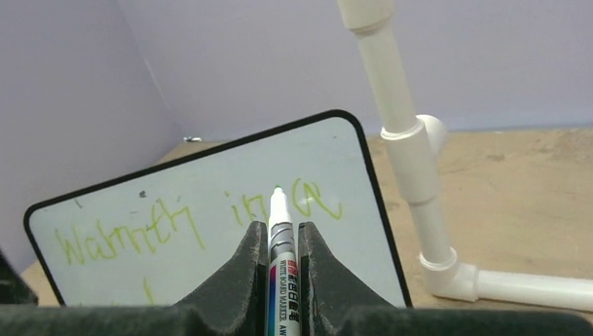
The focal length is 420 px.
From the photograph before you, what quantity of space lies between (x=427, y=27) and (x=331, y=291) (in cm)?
61.7

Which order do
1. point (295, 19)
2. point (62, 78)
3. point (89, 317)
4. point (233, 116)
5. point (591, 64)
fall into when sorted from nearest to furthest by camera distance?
point (89, 317) → point (591, 64) → point (295, 19) → point (62, 78) → point (233, 116)

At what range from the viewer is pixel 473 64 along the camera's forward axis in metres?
0.627

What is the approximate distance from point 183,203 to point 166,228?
0.027 meters

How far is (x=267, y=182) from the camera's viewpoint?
0.324 meters

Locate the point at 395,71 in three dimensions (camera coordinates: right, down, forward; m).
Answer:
(0.068, -0.066, 0.294)

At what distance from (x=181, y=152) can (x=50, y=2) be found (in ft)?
1.250

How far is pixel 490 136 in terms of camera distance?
0.614 m

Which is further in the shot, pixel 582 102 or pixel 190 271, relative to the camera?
pixel 582 102

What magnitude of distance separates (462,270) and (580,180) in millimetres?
217

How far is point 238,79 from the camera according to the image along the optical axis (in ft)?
2.818

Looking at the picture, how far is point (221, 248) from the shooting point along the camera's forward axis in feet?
1.117

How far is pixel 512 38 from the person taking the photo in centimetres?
58.4

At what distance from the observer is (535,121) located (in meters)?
0.626

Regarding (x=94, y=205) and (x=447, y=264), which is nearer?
(x=94, y=205)

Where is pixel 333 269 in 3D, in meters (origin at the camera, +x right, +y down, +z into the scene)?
(0.009, 0.026, 0.106)

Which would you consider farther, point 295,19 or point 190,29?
point 190,29

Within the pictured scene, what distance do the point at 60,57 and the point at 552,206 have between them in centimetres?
84.5

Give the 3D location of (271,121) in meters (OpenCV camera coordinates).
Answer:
(-0.053, -0.095, 0.878)

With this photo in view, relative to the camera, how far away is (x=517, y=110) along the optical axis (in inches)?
24.83

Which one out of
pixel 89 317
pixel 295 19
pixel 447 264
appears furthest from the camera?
pixel 295 19

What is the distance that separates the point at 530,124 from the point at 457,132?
10.3 cm

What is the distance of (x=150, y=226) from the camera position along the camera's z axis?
342mm
